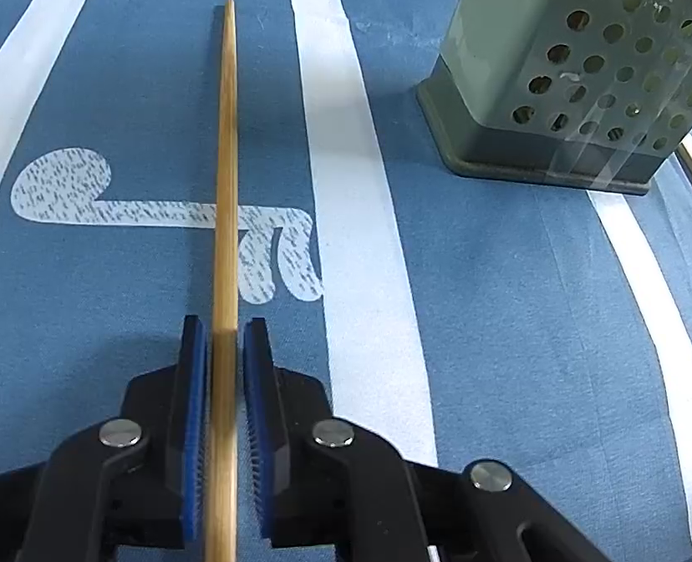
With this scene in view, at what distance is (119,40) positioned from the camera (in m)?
0.19

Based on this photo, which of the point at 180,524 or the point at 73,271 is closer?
the point at 180,524

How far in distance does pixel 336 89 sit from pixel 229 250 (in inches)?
3.86

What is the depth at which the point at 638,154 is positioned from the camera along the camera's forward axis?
21.2 centimetres

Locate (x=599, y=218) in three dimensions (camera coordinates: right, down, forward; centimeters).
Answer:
(11.6, -2.4, 21.1)

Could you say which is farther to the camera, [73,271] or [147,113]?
[147,113]

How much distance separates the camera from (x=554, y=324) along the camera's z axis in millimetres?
170

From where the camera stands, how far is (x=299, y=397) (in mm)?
93

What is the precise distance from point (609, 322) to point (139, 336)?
16.4 centimetres

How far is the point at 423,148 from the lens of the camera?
0.20 meters

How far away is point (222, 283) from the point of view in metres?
0.14

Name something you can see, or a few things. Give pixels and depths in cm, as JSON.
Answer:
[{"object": "wooden chopstick", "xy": [226, 184], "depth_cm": 15.8}, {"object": "green perforated utensil holder", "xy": [602, 26], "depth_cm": 14.5}]

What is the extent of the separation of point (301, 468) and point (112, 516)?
2.9 cm

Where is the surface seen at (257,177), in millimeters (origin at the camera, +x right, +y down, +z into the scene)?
(-29, -35, 167)

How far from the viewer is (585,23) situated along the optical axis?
144 mm

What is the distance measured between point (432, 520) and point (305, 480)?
0.84 inches

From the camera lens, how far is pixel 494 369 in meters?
0.15

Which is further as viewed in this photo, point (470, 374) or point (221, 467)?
point (470, 374)
